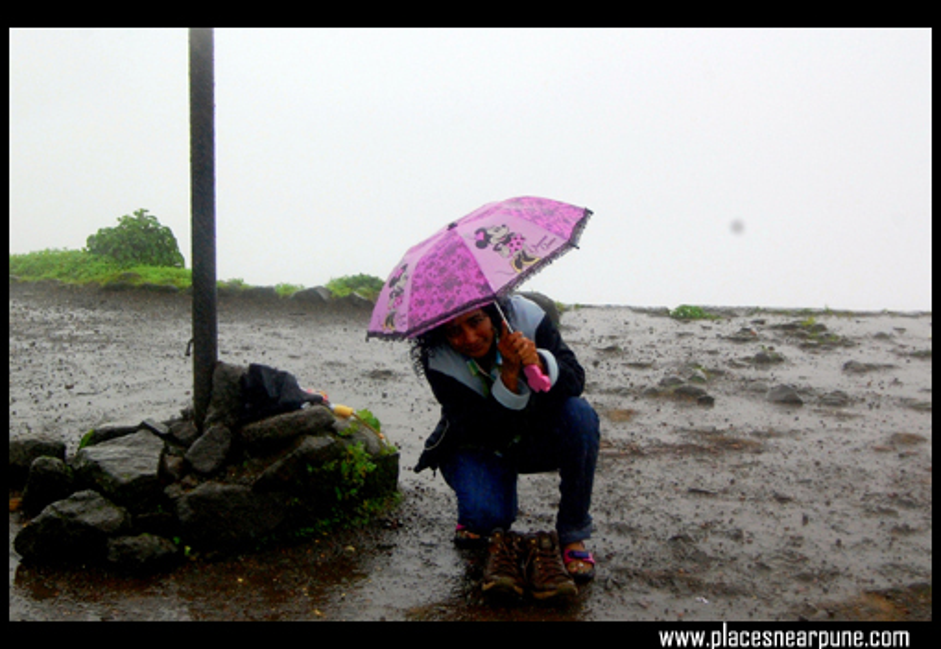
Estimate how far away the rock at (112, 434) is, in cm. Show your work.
Endpoints: (78, 442), (139, 424)
Actual size ≈ 36.7 cm
Apparent size = √((139 − 78)² + (442 − 424)²) = 64 px
Focal length ≈ 820 px
Distance from the camera = focal length × actual size / apparent size = 820 × 36.7 / 64 = 470.2 cm
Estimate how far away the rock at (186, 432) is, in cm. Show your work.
Endpoints: (169, 431), (199, 432)
Actual size ≈ 17.0 cm
Apparent size = √((199 − 169)² + (432 − 431)²) = 30 px
Distance from the camera = focal length × actual size / apparent size = 820 × 17.0 / 30 = 464.7 cm
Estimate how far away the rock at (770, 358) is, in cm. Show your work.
Endpoints: (752, 358), (784, 358)
Actual size ≈ 37.5 cm
Apparent size = 784 − 752 = 32 px
Distance from the camera = focal length × actual size / apparent size = 820 × 37.5 / 32 = 960.9 cm
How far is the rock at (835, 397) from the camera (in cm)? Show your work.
Endpoints: (819, 397), (851, 399)
Actual size ≈ 29.4 cm
Apparent size = √((851 − 819)² + (399 − 397)²) = 32 px
Distance from the camera = focal length × actual size / apparent size = 820 × 29.4 / 32 = 753.4 cm
